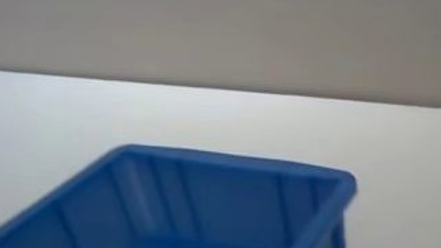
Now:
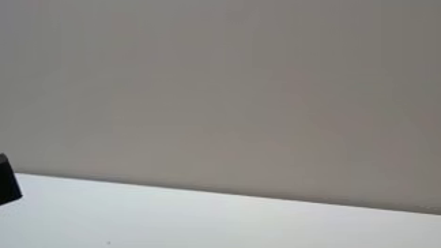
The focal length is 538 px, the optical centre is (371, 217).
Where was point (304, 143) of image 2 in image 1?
[278, 30]
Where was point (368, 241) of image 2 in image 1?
[343, 131]
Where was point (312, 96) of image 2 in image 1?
out of view
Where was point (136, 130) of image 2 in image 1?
[104, 17]
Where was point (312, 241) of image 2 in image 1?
[287, 131]
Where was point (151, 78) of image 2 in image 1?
out of view
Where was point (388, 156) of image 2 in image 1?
[366, 43]
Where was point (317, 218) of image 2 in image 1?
[293, 109]
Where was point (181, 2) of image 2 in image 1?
out of view
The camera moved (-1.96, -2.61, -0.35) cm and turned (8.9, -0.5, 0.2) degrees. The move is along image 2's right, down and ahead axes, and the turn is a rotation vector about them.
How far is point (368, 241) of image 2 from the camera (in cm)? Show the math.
Same point in image 1: (343, 131)
Lens distortion: small
Corrected for the turn = (343, 131) rotated by (-8.9, 0.5, -0.2) degrees = (348, 215)
Disparity in y = 215 − 241 = -26 px
Pixels from centre = 215 − 217 = -2 px
Depth = (focal length × move down − pixels from centre × move ahead) / disparity = (538 × (-2.61) − (-2) × (-0.35)) / (-26) = (-1404.18 − 0.7) / (-26) = -1404.88 / (-26) = 54.0 cm
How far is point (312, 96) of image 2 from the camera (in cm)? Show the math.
Same point in image 1: out of view, so can't triangulate
Depth ≈ 57.3 cm
